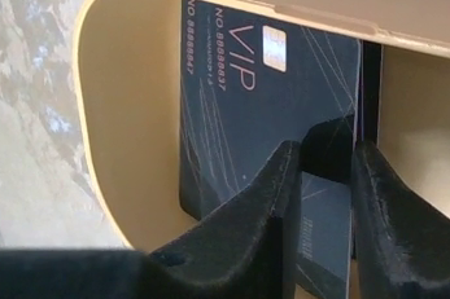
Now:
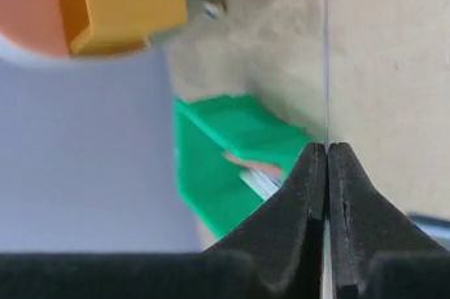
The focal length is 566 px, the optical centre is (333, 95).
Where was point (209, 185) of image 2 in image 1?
out of view
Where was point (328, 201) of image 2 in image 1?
on the gripper
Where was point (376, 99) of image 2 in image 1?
out of view
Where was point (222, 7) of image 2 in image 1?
out of view
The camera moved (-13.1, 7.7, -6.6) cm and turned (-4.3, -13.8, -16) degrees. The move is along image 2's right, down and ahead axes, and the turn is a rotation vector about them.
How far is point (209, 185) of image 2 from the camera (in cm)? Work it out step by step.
In image 1: out of view, so can't triangulate
Depth by eye ≈ 62.7 cm
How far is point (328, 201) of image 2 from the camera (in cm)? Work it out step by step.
In image 1: it moves with the camera, so can't triangulate
Depth by eye ≈ 10.4 cm
